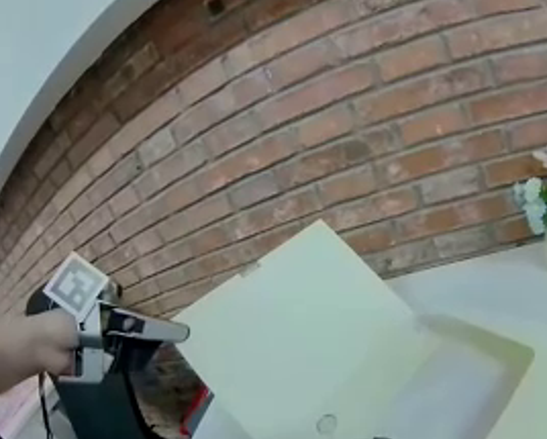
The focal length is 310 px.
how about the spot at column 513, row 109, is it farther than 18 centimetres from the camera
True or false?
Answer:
True
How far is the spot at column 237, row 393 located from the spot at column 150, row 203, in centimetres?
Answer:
It comes to 54.7 centimetres.
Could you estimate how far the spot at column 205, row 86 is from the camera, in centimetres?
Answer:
Approximately 63.8 centimetres.
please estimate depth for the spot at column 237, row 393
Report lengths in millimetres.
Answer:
Around 400 millimetres.
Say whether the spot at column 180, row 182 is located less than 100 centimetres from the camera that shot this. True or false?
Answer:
True
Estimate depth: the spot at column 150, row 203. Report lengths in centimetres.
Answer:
Close to 80.1 centimetres.
